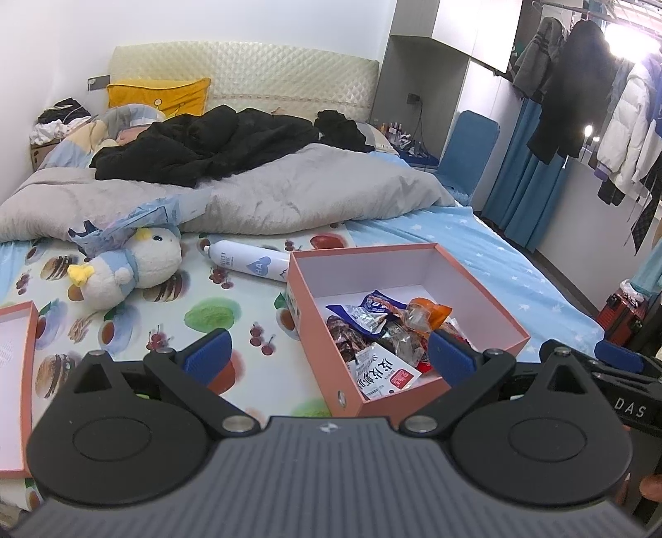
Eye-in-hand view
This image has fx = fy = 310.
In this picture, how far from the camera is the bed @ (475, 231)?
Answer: Approx. 102.6 cm.
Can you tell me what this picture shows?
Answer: A dark two-jawed gripper faces an unmade bed with a plush toy, an open pink box of packets and a patterned sheet on it, with clothes hanging to the right.
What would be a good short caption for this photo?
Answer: Robot gripper in a cluttered bedroom
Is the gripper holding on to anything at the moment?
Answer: No, its jaws are open and nothing is held between them.
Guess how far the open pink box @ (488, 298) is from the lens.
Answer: Approx. 53.0 cm.
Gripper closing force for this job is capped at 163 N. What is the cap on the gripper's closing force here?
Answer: 163 N
